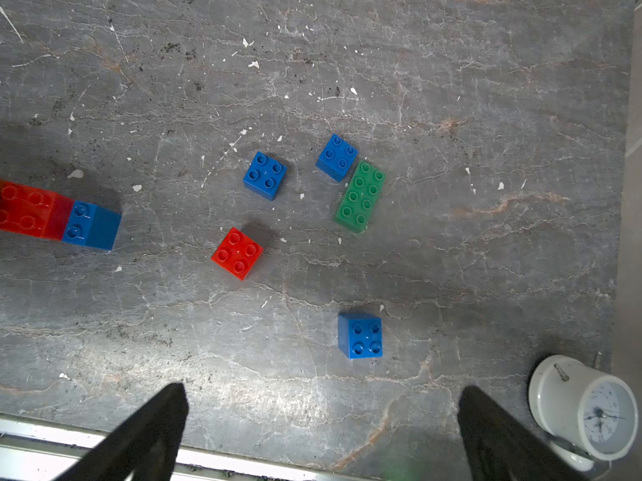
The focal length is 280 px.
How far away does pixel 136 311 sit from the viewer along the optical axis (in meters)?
0.256

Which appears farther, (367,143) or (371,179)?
(367,143)

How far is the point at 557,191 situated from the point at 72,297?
54.1cm

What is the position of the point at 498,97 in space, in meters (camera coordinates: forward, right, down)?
(0.352, 0.228, -0.171)

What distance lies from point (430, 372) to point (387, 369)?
0.159 feet

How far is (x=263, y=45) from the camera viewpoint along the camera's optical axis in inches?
12.00

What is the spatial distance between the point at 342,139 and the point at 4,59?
32.1cm

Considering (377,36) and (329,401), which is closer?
(329,401)

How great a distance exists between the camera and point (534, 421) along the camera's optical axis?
311 mm

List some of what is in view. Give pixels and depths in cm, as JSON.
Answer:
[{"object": "long red brick", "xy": [26, 211], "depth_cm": 19.9}, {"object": "green brick", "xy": [360, 194], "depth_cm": 28.4}, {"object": "blue end brick", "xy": [90, 226], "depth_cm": 22.3}]

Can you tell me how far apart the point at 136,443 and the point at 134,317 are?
0.719ft

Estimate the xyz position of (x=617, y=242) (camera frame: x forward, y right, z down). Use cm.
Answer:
(35.8, 38.9, 0.2)

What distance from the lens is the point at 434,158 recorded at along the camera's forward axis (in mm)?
326

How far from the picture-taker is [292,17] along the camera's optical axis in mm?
314

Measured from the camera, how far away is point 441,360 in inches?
11.82

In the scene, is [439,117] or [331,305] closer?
[331,305]

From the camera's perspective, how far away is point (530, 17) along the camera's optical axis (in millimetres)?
376

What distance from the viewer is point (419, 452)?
0.285 m
